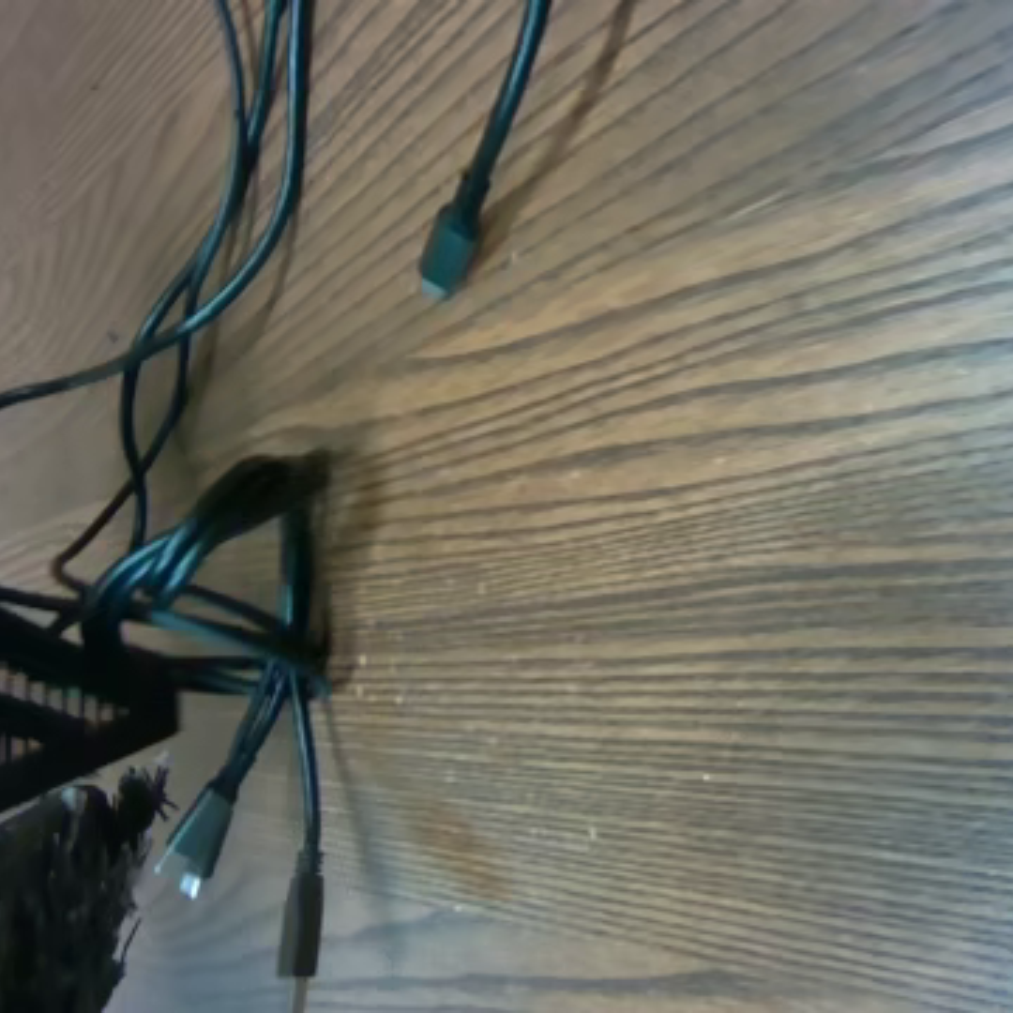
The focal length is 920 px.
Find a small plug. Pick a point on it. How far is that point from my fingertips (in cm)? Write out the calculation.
Where the fingertips would meet: pixel (593, 837), depth ≈ 9.5 cm
Small plug: pixel (448, 254), depth ≈ 23.4 cm
Ahead = object depth - fingertip depth = 23.4 - 9.5 = 13.9 cm
Right of the fingertips ≈ -3.7 cm
Down from the fingertips ≈ -9.8 cm
Straight-line distance = √(ahead² + right² + down²) = √(13.9² + (-3.7)² + (-9.8)²) = 17.4 cm
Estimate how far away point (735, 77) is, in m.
0.182
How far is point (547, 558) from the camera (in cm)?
23.3
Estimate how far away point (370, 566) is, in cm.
28.2
